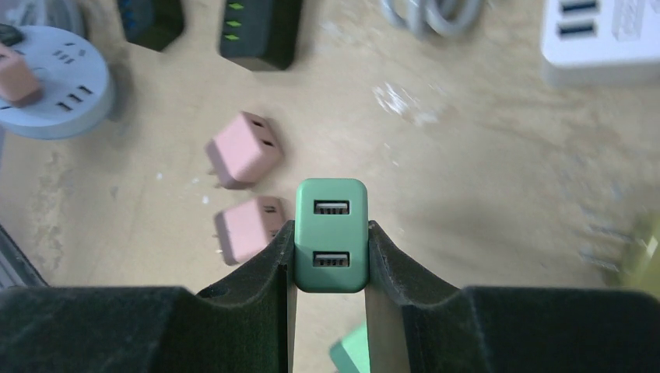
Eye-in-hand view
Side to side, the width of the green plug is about 1 inch.
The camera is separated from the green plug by 5 inches.
